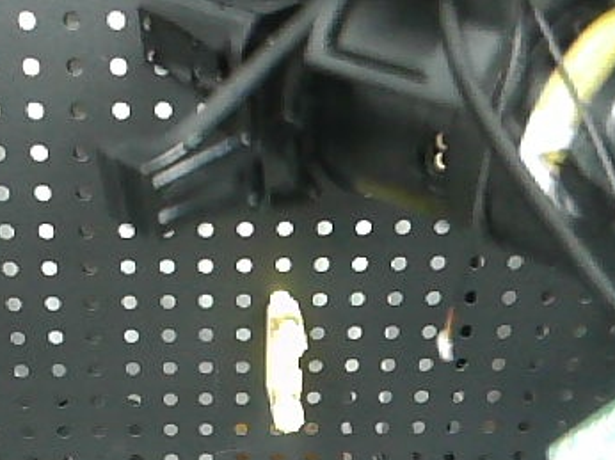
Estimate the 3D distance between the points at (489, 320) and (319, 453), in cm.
9.4
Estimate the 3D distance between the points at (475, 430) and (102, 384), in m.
0.168
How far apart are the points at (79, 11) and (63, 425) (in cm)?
17.2
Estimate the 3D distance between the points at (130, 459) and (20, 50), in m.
0.180
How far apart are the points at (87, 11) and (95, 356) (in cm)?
13.8
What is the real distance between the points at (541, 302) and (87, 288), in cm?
19.0
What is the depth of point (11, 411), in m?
0.383
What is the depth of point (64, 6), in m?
0.310
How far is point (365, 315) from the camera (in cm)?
36.5
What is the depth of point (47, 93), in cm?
32.3
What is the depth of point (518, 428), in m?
0.394
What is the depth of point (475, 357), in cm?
37.8
